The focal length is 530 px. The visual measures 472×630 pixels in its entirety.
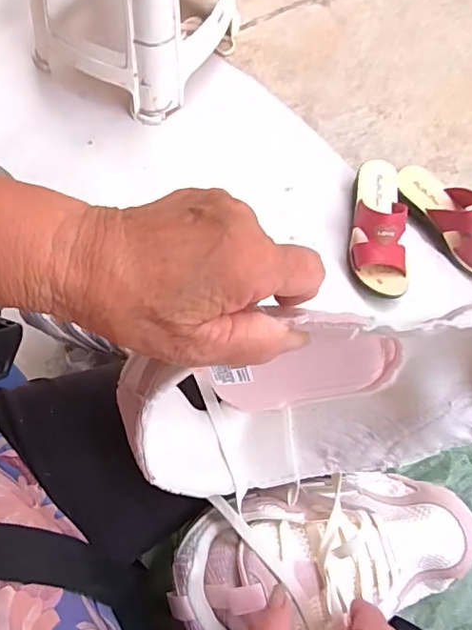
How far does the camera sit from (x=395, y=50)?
3.399 ft

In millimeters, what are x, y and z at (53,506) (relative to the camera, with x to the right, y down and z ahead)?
(-121, 127, 327)

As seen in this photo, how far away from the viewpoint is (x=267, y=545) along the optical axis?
32.9 centimetres

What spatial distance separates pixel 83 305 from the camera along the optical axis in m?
0.21

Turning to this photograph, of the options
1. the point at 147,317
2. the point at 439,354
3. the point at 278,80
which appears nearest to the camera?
the point at 147,317

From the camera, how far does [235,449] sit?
0.35m

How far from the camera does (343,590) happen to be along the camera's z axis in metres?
0.33

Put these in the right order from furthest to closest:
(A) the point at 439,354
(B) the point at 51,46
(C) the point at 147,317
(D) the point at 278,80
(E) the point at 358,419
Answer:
(D) the point at 278,80 → (B) the point at 51,46 → (E) the point at 358,419 → (A) the point at 439,354 → (C) the point at 147,317

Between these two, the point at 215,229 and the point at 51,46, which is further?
the point at 51,46

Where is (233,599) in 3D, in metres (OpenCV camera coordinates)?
(-0.002, 0.180, 0.319)

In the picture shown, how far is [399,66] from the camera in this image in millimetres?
1027

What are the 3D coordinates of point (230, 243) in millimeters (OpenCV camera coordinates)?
(-3, -26, 208)

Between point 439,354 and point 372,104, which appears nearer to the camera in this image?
point 439,354

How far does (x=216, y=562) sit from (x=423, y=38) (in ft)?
3.39

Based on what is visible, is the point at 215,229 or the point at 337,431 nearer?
the point at 215,229

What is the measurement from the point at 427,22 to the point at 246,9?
0.34 m

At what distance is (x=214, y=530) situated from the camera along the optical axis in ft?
1.15

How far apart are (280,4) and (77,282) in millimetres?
1028

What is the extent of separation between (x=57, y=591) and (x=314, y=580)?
0.16 metres

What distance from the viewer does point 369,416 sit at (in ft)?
1.06

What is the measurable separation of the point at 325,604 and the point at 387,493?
0.378 feet

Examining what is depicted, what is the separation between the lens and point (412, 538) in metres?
0.36

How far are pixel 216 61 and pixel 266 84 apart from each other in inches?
4.08
